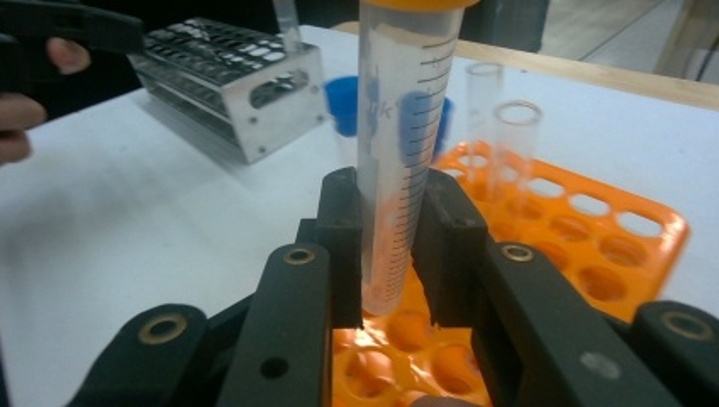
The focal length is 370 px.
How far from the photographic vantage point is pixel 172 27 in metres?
0.442

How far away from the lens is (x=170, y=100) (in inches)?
16.02

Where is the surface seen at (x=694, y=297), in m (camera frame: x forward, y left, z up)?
(0.191, -0.175, -0.049)

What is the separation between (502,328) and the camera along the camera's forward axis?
7.3cm

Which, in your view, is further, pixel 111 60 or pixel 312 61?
pixel 111 60

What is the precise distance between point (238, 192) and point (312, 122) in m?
0.107

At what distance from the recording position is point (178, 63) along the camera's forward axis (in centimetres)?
34.1

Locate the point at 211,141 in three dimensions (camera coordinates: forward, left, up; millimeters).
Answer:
(373, 150, 62)

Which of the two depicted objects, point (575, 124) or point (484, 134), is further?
point (575, 124)

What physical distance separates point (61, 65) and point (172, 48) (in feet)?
0.516

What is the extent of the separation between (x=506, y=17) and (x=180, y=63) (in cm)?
160.7

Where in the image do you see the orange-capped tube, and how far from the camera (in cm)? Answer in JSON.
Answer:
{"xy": [406, 153], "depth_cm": 7.0}

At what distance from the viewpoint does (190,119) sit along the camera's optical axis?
414 mm

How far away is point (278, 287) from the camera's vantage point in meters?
0.064

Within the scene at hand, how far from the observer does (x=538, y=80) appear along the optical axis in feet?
1.273

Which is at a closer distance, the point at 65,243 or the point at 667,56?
the point at 65,243

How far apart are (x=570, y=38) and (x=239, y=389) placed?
107.79 inches

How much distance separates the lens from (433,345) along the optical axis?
5.49 inches
